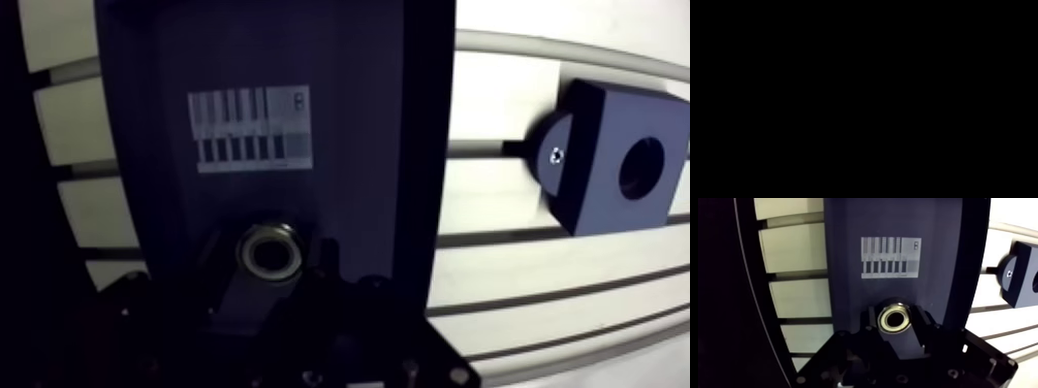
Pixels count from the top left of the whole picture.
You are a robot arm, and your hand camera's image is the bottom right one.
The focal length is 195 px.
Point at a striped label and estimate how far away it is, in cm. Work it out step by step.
Pixel: (890, 258)
Edge pixels: (861, 258), (920, 258)
Apparent size = 920 - 861 = 59 px
Physical size ≈ 5.0 cm
Depth = focal length × physical size / apparent size = 195 × 5.0 / 59 = 16.5 cm
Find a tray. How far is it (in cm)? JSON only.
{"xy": [847, 259], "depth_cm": 15.5}
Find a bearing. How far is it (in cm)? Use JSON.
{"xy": [895, 318], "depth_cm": 17.9}
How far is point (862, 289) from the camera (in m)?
0.170
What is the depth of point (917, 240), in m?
0.151
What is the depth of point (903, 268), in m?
0.162
